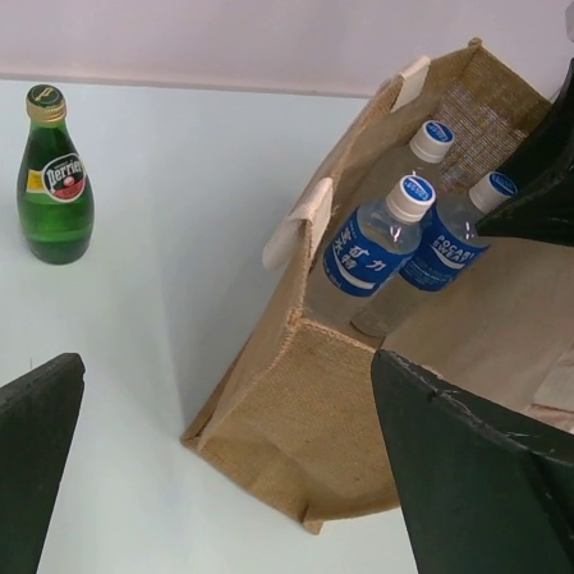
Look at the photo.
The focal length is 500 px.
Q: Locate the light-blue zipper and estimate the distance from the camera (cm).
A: I can't see the light-blue zipper here.
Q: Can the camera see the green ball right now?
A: No
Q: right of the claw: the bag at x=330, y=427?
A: Yes
